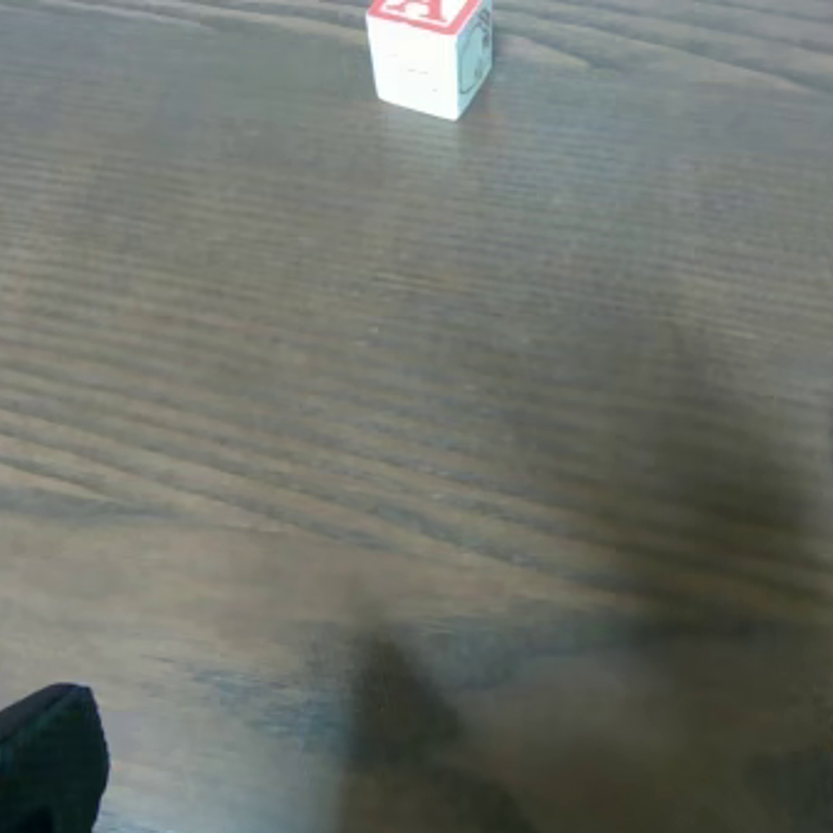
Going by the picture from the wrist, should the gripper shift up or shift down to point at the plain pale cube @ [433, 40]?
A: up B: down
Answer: A
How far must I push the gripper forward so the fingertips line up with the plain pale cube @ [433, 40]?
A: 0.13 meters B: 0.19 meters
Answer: B
